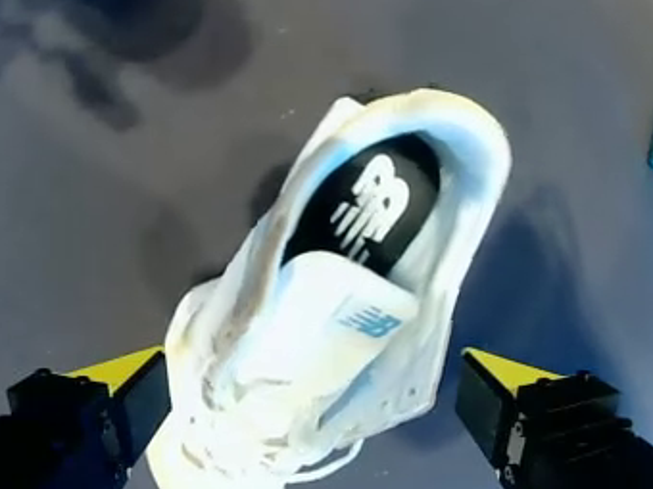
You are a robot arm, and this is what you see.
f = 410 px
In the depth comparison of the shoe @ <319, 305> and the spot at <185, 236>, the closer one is the shoe @ <319, 305>.
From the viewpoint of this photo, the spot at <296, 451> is 167mm away.
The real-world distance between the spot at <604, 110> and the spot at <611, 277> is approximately 142mm.
